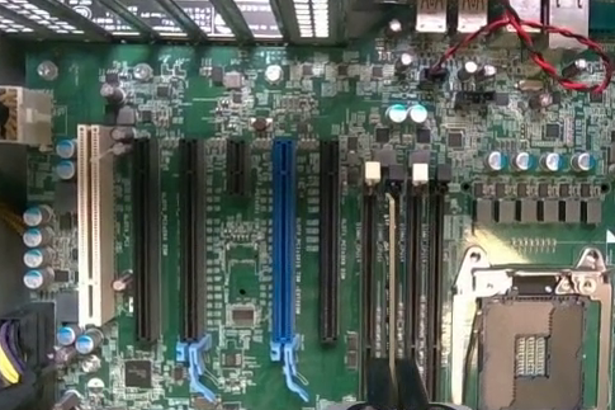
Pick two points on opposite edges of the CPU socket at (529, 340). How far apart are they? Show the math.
Physical size ~ 7.7 cm
Edge pixels: (451, 339), (610, 342)
Size in the image = sqrt((610 - 451)**2 + (342 - 339)**2) = 159 px
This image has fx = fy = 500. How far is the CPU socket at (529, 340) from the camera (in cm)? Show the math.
Depth = focal length * physical size / size in the image = 500 * 7.7 / 159 = 24.2 cm
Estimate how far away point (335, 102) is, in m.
0.229
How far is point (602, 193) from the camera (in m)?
0.236
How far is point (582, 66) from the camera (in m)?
0.221
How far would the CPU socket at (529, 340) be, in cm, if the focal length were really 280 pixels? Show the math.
Depth = focal length * physical size / size in the image = 280 * 7.7 / 159 = 13.6 cm
